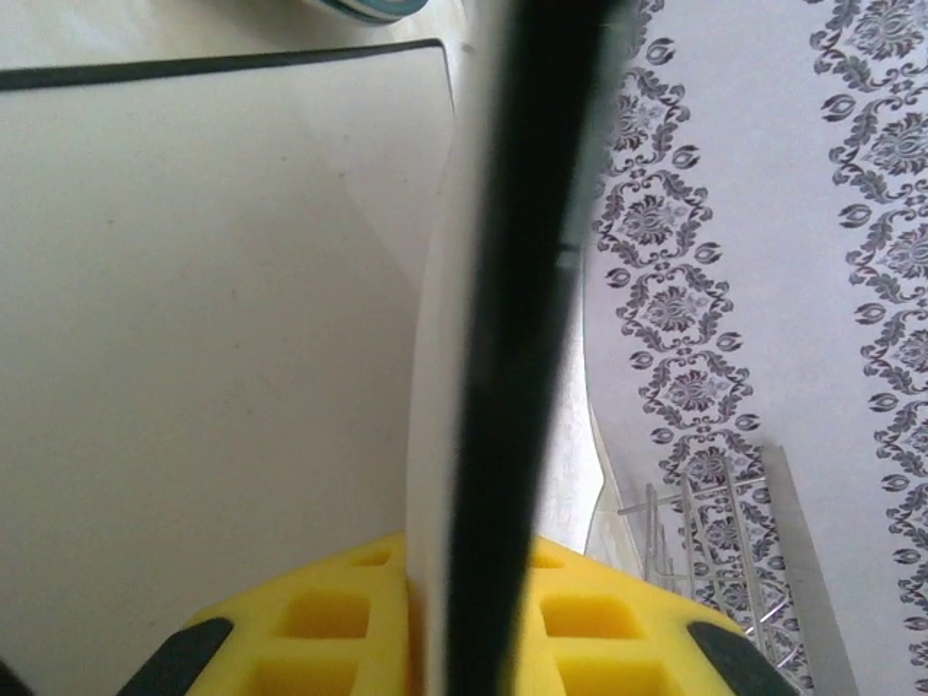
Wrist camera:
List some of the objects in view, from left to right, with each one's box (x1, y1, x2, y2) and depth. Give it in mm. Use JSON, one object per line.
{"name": "white board", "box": [0, 48, 452, 695], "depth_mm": 125}
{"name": "metal wire rack", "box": [619, 467, 803, 693], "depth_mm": 436}

